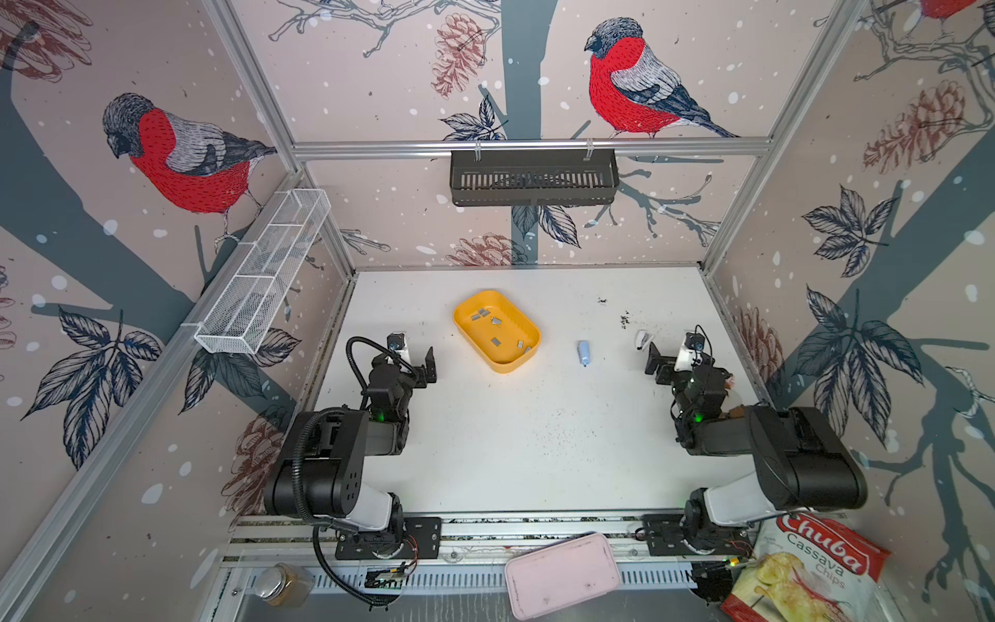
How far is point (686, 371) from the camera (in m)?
0.812
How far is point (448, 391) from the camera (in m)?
0.967
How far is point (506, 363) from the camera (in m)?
0.933
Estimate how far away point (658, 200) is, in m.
1.098
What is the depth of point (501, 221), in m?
1.156
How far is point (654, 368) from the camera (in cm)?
85.8
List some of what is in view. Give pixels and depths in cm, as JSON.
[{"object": "black hanging wire basket", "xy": [505, 179], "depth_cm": 107.5}]
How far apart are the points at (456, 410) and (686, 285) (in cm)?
80.5
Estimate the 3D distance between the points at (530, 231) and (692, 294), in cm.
53.4
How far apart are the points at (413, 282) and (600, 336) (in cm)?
60.9
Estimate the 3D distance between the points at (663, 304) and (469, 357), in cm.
60.3
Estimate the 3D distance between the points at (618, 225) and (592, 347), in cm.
40.0
